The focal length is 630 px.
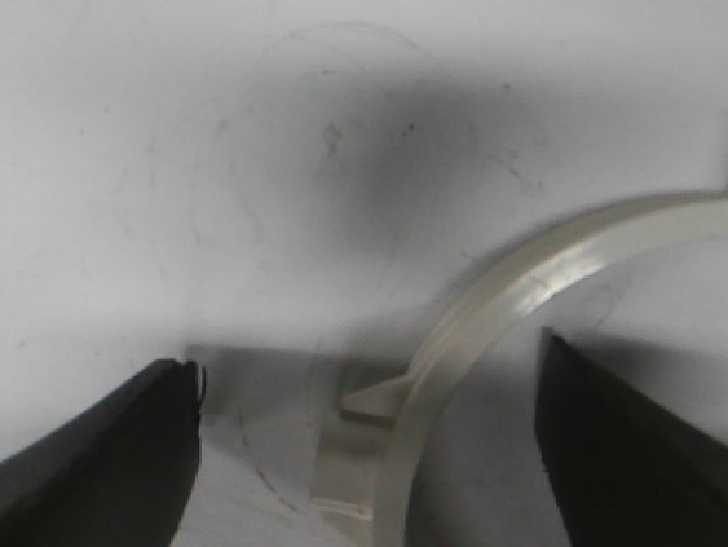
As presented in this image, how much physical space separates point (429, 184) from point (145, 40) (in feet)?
0.199

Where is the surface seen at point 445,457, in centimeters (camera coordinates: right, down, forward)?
(1.6, 3.7, 12.9)

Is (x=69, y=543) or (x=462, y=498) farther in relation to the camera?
(x=462, y=498)

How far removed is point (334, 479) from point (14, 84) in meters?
0.097

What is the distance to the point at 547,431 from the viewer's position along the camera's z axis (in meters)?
0.118

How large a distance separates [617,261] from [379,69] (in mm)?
58

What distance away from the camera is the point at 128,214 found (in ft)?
0.410

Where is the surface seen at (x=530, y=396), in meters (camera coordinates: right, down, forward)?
(0.033, 0.024, 0.126)

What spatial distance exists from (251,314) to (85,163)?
44mm

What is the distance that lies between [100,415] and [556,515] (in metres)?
0.089

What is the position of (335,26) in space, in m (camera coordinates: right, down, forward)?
(-0.005, -0.046, 0.118)

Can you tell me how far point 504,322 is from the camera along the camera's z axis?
0.110 metres

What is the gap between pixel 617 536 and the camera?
0.093 m

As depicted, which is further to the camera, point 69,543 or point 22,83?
point 22,83

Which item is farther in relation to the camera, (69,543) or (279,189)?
(279,189)

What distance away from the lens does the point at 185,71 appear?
0.121 metres

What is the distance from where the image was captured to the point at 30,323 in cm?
12.9

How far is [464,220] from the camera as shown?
0.122 m

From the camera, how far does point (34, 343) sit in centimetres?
13.0

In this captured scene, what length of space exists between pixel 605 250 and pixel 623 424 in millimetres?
32

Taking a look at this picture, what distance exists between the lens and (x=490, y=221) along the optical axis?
121mm
